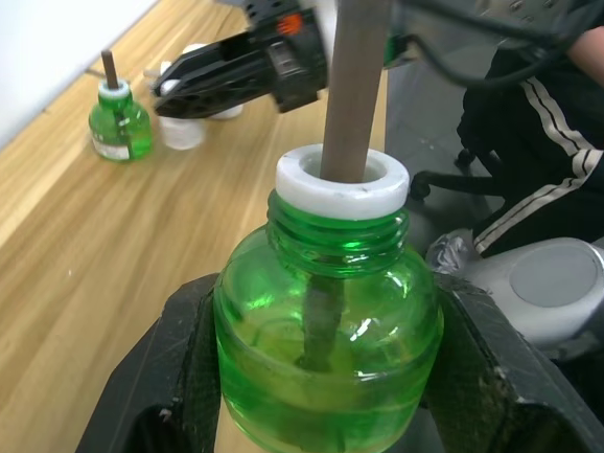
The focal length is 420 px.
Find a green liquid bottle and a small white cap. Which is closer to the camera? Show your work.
Green liquid bottle: at (119, 120), depth ≈ 29.2 cm
Small white cap: at (377, 198), depth ≈ 6.3 cm
Compare the depths: 6.3 < 29.2
Closer to the camera: small white cap
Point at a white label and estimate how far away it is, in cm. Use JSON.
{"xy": [117, 152], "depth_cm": 30.5}
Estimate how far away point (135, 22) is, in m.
0.464
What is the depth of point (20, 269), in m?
0.240
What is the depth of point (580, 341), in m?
0.275
